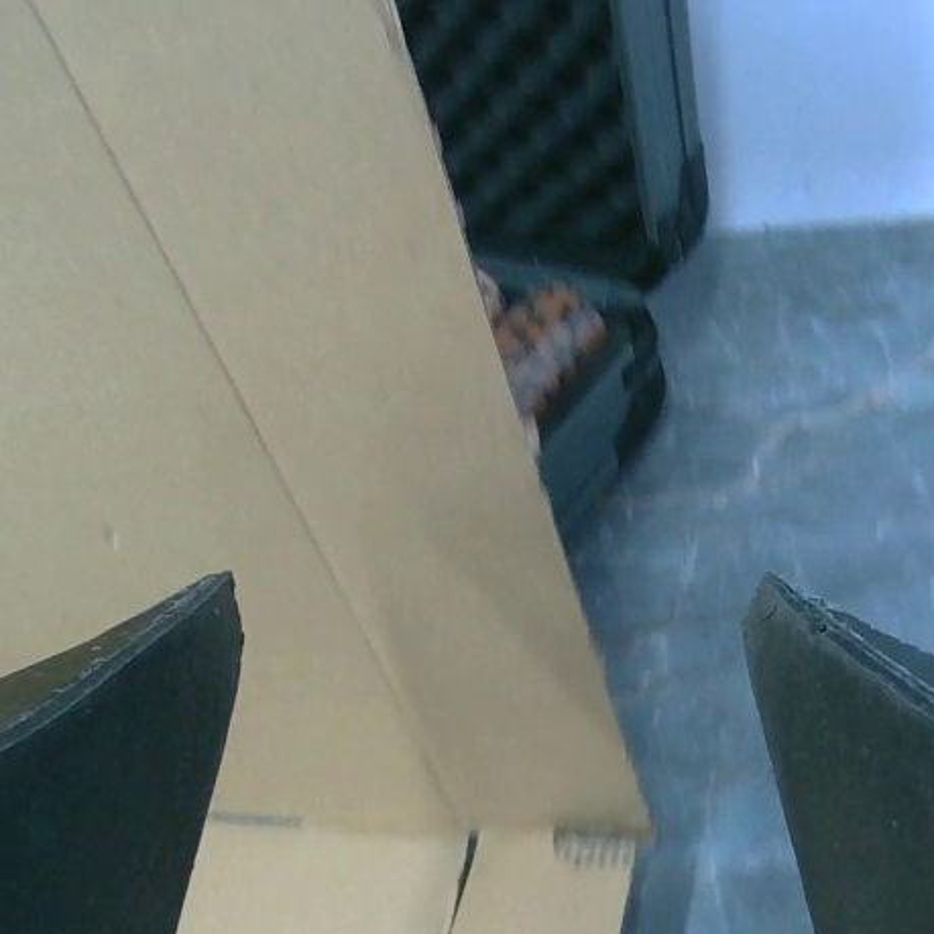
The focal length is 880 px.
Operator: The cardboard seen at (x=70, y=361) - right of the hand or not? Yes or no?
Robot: No.
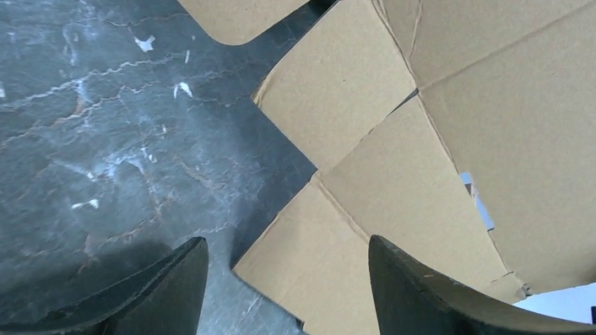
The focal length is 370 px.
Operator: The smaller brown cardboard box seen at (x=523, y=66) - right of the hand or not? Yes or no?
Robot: Yes.
